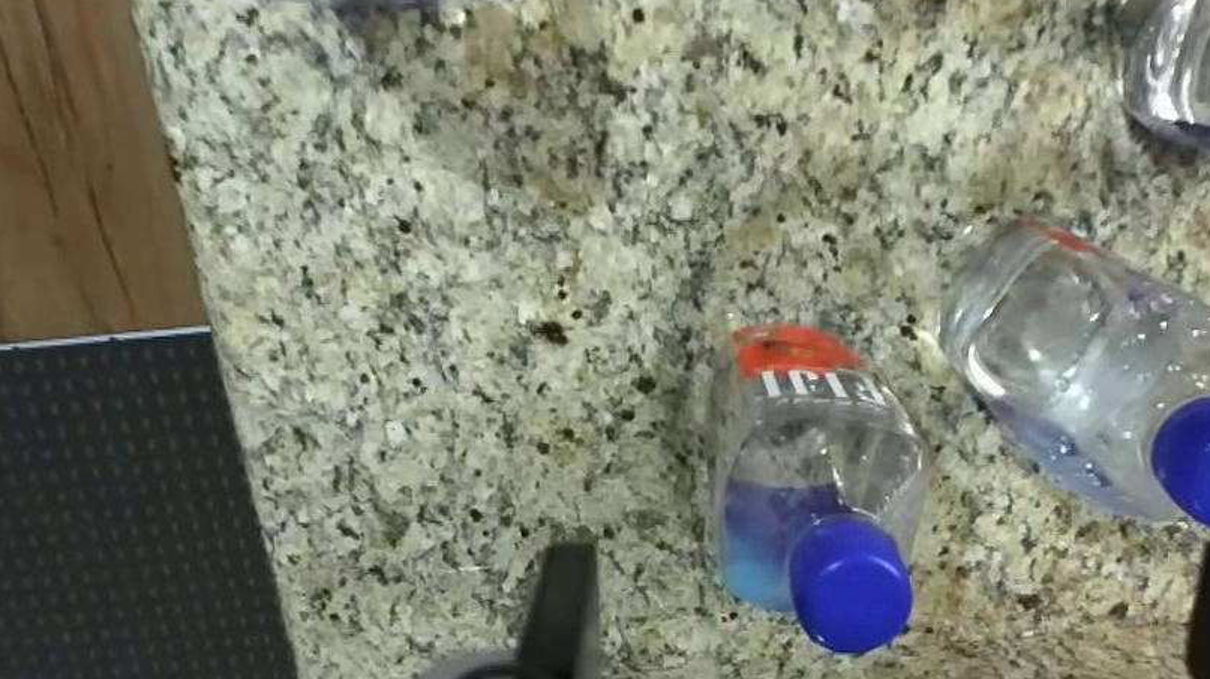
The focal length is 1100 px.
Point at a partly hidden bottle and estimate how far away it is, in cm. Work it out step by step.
Location: (820, 460)
Edge pixels: (712, 486), (923, 491)
Size in pixels = √((923 - 712)² + (491 - 486)²) = 211 px
Actual size ≈ 6.2 cm
Distance from the camera = focal length × actual size / size in pixels = 1100 × 6.2 / 211 = 32.3 cm
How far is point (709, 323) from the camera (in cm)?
43.4
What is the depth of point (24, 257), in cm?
126.1
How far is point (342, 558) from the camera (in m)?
0.466
